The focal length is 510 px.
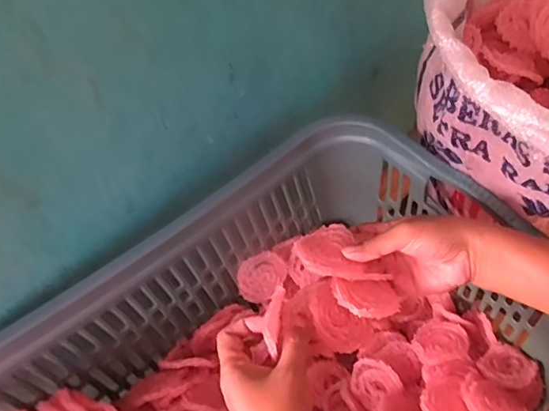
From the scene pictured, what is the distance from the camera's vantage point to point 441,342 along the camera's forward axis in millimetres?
578

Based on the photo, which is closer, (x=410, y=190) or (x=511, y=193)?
(x=511, y=193)

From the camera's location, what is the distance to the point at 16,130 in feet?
1.53

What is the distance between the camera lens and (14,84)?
44.7 centimetres

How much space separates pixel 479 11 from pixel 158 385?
1.789 ft

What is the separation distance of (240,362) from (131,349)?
0.26 m

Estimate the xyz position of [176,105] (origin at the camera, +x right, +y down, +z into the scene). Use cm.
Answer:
(-9.6, -10.8, 58.1)

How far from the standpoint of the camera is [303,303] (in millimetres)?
460

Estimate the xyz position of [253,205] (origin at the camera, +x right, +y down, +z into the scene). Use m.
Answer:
(-0.018, 0.000, 0.619)

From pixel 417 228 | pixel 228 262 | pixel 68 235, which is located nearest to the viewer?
pixel 417 228

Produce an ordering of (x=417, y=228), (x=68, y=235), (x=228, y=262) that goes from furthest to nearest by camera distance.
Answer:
(x=228, y=262), (x=68, y=235), (x=417, y=228)

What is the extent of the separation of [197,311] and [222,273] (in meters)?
0.06

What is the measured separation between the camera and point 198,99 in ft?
1.97

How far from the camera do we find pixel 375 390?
2.013ft

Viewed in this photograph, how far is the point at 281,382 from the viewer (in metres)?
0.40

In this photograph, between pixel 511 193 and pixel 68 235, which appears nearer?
pixel 511 193

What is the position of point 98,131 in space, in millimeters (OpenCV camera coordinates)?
(-155, -70, 525)

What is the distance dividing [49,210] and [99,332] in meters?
0.15

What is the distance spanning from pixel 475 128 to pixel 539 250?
0.12 metres

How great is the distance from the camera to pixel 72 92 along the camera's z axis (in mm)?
485

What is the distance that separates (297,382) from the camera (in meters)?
0.40

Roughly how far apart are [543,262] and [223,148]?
416mm
